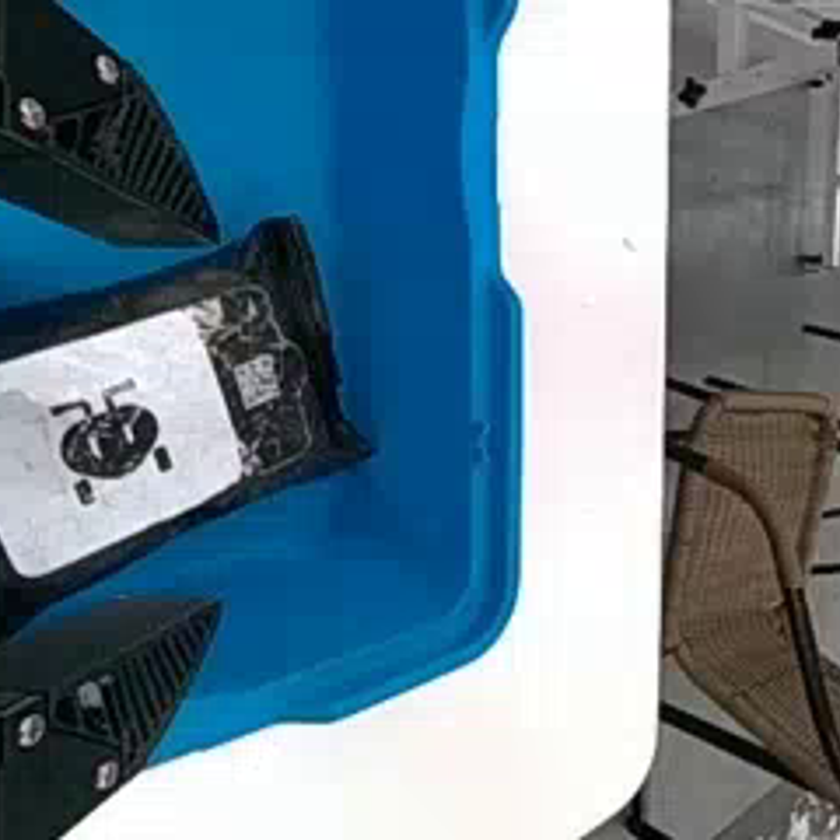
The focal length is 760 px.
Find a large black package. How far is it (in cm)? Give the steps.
Location: (78, 421)
Edge pixels: (70, 299), (142, 555)
Span in pixels = √((142 − 70)² + (555 − 299)²) = 266 px
True span ≈ 7.2 cm
Distance = focal length × true span / span in pixels = 760 × 7.2 / 266 = 20.6 cm
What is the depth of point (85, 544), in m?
0.20
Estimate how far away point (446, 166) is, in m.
0.24
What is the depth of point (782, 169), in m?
1.90
